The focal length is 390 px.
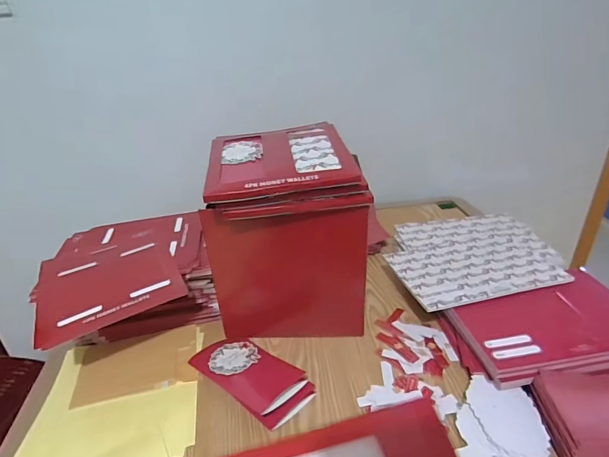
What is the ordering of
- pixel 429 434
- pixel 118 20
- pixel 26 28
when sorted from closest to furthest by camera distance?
pixel 429 434, pixel 26 28, pixel 118 20

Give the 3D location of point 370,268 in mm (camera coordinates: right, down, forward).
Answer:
(130, 77, 761)

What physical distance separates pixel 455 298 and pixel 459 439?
0.194 metres

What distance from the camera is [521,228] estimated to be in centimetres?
75.7

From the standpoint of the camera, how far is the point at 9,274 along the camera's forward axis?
0.918 meters

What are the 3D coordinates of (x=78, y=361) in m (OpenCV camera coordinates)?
(-0.341, 0.200, 0.587)

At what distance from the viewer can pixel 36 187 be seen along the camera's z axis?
901 millimetres

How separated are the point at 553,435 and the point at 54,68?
1.030 metres

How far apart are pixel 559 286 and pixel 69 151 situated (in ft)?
3.337

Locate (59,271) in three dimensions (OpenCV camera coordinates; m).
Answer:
(-0.386, 0.067, 0.613)

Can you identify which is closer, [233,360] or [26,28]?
[233,360]

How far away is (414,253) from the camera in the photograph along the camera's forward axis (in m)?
0.703

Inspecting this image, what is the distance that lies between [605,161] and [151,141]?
1.235 metres

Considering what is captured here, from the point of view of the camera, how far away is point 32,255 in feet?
3.083

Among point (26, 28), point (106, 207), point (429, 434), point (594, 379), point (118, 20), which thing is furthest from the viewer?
point (106, 207)

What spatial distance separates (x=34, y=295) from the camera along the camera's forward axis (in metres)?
0.568

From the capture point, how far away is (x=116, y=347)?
0.615 metres

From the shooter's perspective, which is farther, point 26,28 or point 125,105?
point 125,105

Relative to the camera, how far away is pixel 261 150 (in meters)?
0.531

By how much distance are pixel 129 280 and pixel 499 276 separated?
22.71 inches

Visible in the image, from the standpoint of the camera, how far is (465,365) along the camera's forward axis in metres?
0.540

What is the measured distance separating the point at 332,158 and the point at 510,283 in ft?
1.149

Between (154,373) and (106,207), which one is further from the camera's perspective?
(106,207)
